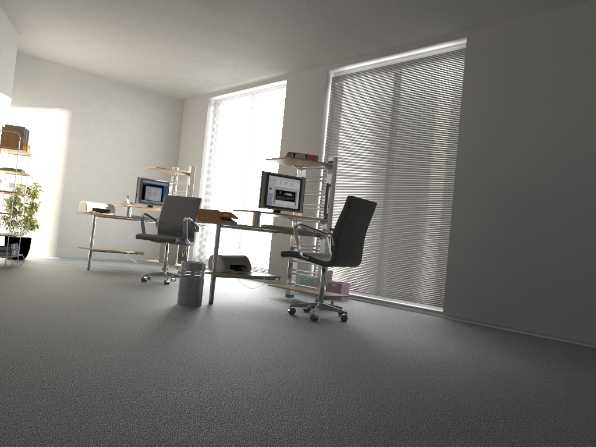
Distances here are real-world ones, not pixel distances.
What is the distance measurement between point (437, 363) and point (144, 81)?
23.4ft

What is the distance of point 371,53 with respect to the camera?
20.6 feet

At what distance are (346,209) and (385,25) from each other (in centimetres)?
241

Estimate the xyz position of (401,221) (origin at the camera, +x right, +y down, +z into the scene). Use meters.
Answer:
(1.17, -0.02, 5.87)

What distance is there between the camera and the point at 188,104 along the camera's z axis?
368 inches

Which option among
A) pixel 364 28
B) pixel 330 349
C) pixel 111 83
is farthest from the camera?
pixel 111 83

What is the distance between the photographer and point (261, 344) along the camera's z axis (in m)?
3.11

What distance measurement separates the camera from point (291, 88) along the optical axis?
289 inches

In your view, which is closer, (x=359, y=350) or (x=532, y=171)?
(x=359, y=350)

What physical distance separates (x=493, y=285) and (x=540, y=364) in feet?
5.48

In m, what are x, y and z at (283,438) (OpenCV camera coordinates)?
(-0.05, 0.70, 1.68)

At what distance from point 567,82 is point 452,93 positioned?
3.91 ft

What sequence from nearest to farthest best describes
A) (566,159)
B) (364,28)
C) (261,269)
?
(566,159) < (364,28) < (261,269)

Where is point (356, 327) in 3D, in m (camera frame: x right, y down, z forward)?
(0.46, 0.82, 4.07)

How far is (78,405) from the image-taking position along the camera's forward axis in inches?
70.8

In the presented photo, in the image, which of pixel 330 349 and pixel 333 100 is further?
pixel 333 100

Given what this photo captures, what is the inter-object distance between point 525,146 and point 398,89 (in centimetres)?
176

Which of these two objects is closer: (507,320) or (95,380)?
(95,380)

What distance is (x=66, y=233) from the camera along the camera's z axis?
812 centimetres

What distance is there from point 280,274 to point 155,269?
195 centimetres

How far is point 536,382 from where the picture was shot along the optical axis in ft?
9.24

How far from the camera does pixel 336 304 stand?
5.55m

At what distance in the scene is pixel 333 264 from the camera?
4204 mm
